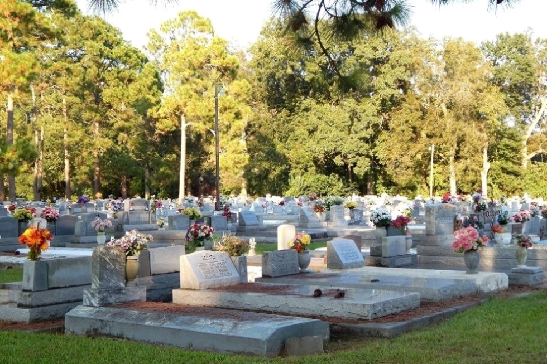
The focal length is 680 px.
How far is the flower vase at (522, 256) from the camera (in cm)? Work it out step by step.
Endpoints: (521, 247), (520, 267)
True size ≈ 36.3 cm
Size in pixels = √((521 − 520)² + (267 − 247)²) = 20 px
Distance from the camera = focal length × true size / size in pixels = 680 × 36.3 / 20 = 1234.2 cm
